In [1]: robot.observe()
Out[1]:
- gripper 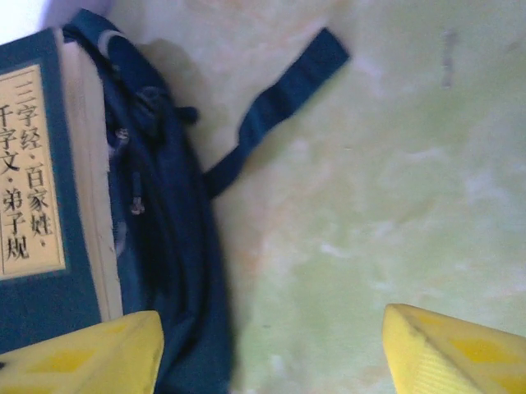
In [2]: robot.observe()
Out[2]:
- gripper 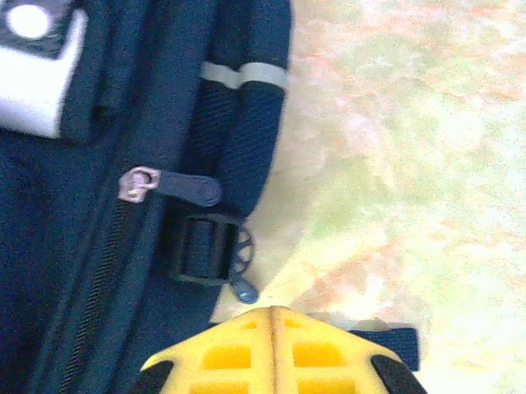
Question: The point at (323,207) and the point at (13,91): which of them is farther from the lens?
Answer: the point at (323,207)

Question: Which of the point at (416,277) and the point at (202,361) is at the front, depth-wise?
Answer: the point at (202,361)

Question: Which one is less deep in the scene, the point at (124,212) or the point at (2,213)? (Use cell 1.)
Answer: the point at (2,213)

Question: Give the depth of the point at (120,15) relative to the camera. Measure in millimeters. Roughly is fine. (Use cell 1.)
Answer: 384 mm

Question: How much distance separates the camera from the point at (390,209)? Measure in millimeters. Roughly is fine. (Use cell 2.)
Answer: 219 mm

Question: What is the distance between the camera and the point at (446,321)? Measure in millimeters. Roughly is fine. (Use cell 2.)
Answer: 203 mm

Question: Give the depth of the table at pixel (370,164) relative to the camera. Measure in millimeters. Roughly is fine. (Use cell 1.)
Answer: 162 mm

